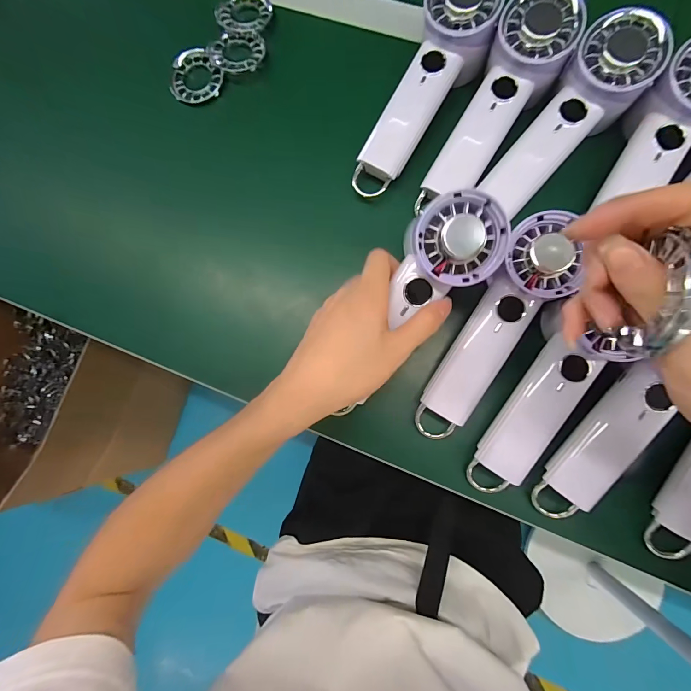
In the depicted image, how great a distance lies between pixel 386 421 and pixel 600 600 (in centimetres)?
105.2

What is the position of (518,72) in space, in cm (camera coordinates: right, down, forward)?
(14.3, -22.6, 28.5)

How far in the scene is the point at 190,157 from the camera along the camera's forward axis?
2.174 feet

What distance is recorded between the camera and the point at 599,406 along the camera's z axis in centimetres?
26.5

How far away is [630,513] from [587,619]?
97.1 centimetres

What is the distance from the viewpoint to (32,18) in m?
0.466

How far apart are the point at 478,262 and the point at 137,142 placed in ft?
2.179

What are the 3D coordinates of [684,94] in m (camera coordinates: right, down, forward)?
(0.254, -0.188, 0.258)

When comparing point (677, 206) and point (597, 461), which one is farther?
point (597, 461)

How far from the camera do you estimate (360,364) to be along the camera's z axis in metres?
0.231

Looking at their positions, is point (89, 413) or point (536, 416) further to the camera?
point (89, 413)

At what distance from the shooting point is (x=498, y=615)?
1.168ft

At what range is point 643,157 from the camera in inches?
10.94

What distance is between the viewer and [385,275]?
9.96 inches

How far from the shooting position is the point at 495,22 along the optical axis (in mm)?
279

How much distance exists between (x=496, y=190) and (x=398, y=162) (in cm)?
9.2

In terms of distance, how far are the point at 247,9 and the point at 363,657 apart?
633 millimetres

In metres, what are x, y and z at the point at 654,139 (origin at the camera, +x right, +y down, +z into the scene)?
(0.244, -0.163, 0.272)

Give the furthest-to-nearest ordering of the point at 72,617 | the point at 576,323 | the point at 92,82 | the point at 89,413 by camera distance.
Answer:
the point at 89,413 > the point at 92,82 > the point at 72,617 > the point at 576,323

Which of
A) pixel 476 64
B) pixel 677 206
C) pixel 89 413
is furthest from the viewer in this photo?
pixel 89 413

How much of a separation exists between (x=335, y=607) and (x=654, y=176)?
45.8 centimetres

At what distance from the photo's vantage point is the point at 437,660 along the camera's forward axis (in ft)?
0.966

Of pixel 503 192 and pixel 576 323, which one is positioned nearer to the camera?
pixel 576 323
